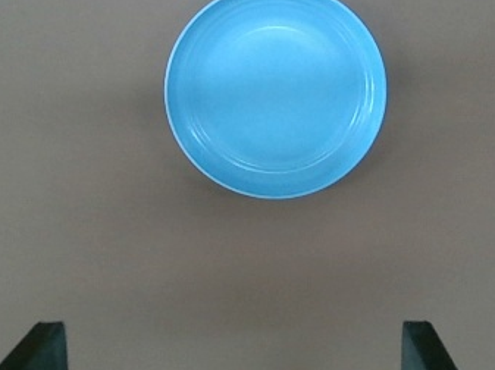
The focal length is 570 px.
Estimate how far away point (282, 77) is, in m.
0.521
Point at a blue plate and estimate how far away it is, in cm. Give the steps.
Pixel: (275, 90)
Opposite edges: (163, 91), (387, 91)
Span in the image = 387 - 163 = 224 px
Real span: about 19.8 cm
Depth = focal length * real span / span in the image = 570 * 19.8 / 224 = 50.4 cm
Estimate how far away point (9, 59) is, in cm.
51.7
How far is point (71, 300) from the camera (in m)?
0.577
